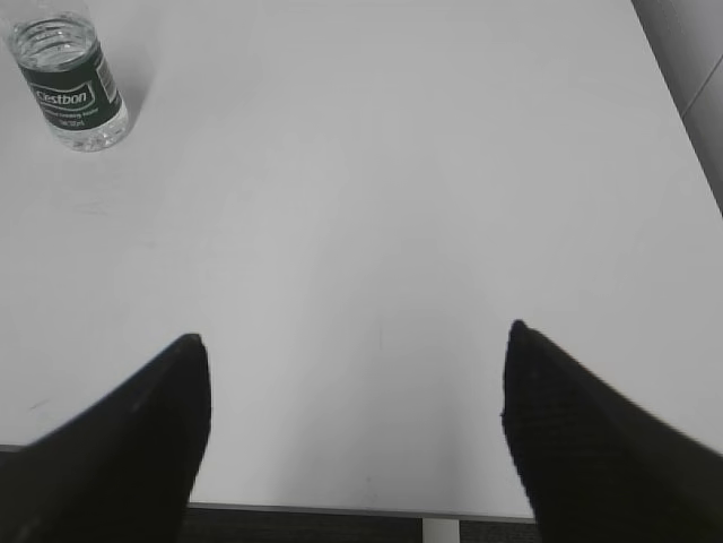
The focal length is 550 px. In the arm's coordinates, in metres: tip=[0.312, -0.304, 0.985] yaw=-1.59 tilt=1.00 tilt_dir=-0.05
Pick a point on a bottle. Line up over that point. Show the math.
Bottle: at (70, 80)
Where the gripper would land: (330, 513)
Error right in the picture ≈ -0.182 m
Error up in the picture ≈ 0.262 m
Picture right, in the arm's axes = (cos(yaw), sin(yaw)) = (cos(-1.59), sin(-1.59)) = (-0.019, -1.000)
Picture up, in the arm's axes = (-sin(yaw), cos(yaw)) = (1.000, -0.019)
Move = error right × picture right + error up × picture up = -0.182 × (-0.019, -1.000) + 0.262 × (1.000, -0.019) = (0.265, 0.177) m
Goal = tip + move = (0.312, -0.304) + (0.265, 0.177) = (0.577, -0.127) m
Length of the move = √(0.265² + 0.177²) = 0.319 m
Already lined up (within 0.02 m)? 0.319 ≥ 0.02, so no
